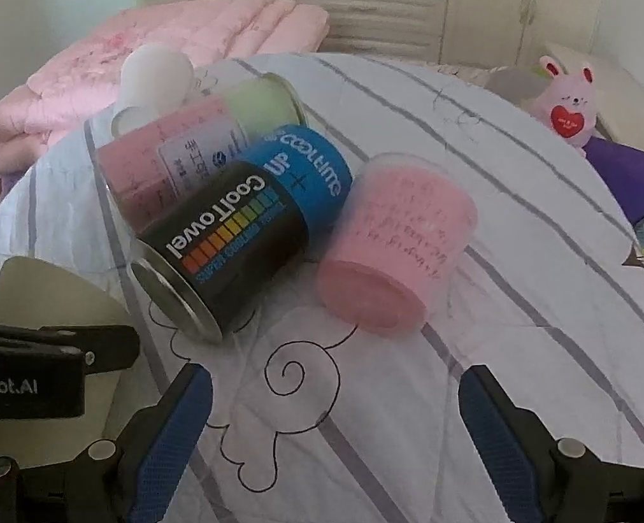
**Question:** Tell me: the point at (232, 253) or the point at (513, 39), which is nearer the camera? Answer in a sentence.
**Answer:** Weighing the point at (232, 253) against the point at (513, 39) for camera distance, the nearer is the point at (232, 253).

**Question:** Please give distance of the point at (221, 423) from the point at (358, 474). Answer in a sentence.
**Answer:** The straight-line distance between the point at (221, 423) and the point at (358, 474) is 65 millimetres.

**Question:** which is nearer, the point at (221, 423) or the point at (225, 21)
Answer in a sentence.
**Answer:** Comparing the point at (221, 423) and the point at (225, 21), the smaller distance from the camera belongs to the point at (221, 423).

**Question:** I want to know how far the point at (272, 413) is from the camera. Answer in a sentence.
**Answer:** In this image, the depth of the point at (272, 413) is roughly 166 millimetres.

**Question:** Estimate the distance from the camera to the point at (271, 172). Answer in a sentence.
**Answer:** The distance from the camera to the point at (271, 172) comes out to 181 millimetres.

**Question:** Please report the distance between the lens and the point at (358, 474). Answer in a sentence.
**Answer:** Seen from the camera, the point at (358, 474) lies at a depth of 147 millimetres.

